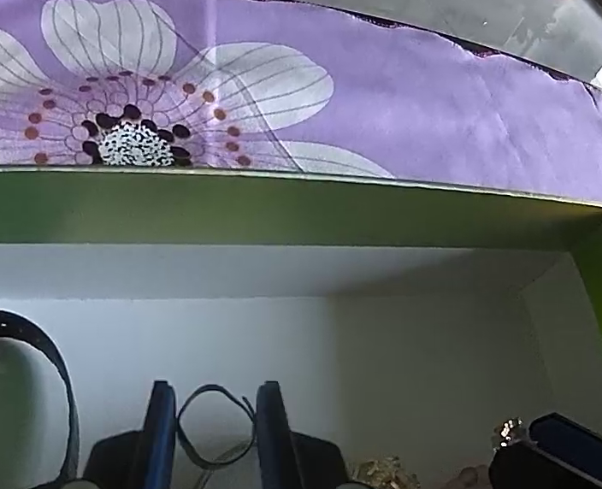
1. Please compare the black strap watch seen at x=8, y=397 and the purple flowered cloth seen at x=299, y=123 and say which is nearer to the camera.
I'd say the black strap watch.
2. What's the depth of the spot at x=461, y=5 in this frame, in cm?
Somewhere near 151.2 cm.
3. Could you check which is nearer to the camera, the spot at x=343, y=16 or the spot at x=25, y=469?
The spot at x=25, y=469, by the look of it.
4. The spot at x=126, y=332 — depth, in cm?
Somewhere near 17.2 cm.
